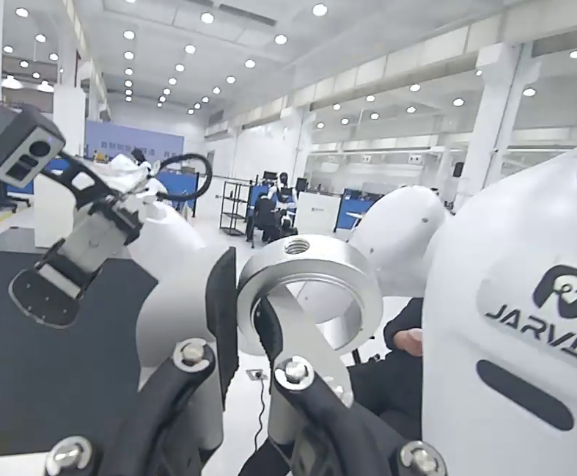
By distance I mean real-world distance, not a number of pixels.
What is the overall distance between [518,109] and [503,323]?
7537 mm

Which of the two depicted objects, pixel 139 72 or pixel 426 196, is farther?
pixel 139 72

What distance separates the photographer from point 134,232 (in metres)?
0.318

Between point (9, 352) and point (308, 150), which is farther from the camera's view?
point (308, 150)

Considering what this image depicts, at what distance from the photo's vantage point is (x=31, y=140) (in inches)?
11.10

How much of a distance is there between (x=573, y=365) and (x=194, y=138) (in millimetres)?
7689

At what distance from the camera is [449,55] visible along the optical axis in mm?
6430

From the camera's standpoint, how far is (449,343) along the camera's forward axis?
0.998ft

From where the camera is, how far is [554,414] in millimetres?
225

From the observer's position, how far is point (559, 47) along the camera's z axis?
18.517 ft

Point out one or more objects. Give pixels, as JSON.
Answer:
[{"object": "metal ring", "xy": [347, 272]}]

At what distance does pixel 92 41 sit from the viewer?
22.500 feet

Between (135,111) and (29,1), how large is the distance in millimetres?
2419

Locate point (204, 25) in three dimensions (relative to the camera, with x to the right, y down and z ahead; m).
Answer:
(-1.634, -4.117, 7.035)

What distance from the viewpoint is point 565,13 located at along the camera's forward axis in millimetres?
4995

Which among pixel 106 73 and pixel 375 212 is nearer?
pixel 375 212

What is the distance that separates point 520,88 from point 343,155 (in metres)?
3.145

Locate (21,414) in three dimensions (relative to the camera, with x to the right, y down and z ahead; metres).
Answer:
(-0.904, 0.591, 1.007)
